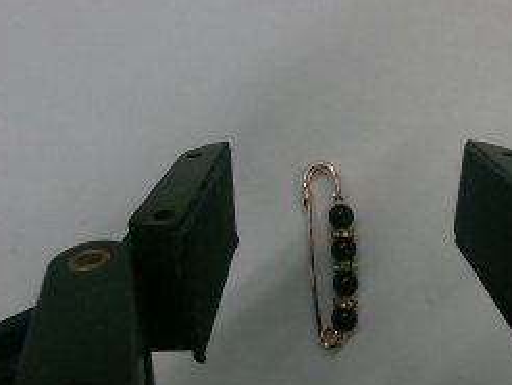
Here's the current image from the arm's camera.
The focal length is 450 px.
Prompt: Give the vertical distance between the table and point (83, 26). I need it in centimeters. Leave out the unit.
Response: 0.0

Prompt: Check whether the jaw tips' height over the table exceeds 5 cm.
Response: No

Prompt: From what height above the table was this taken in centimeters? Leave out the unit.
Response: 14.4

